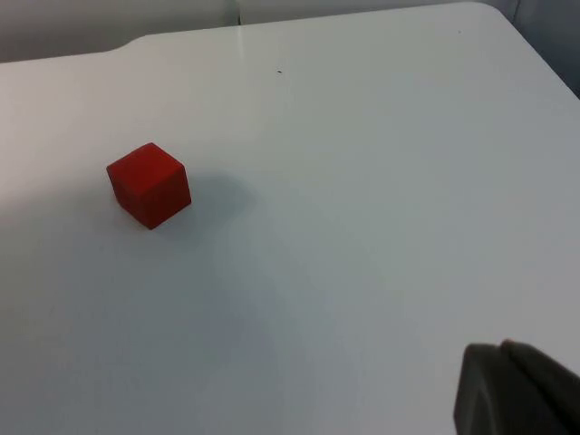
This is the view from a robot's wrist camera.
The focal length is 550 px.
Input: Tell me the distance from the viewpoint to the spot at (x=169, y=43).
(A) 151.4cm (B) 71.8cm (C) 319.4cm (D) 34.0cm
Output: (B) 71.8cm
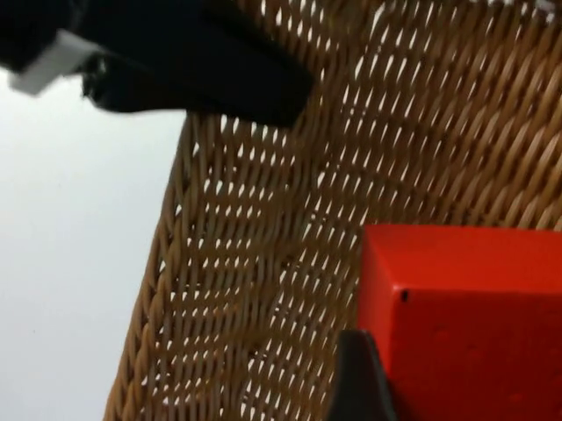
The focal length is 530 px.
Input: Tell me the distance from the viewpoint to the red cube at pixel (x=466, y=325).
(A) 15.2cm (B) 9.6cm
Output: (B) 9.6cm
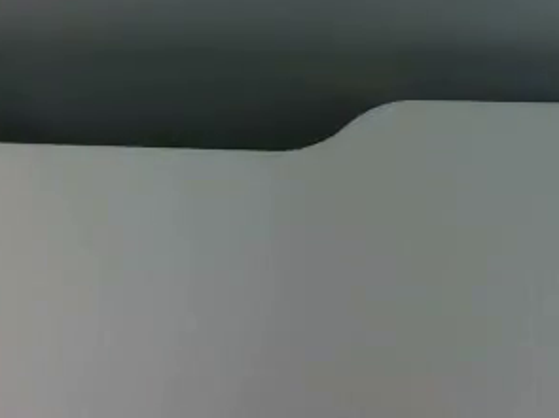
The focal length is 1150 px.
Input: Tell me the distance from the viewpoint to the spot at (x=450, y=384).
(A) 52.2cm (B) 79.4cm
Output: (A) 52.2cm
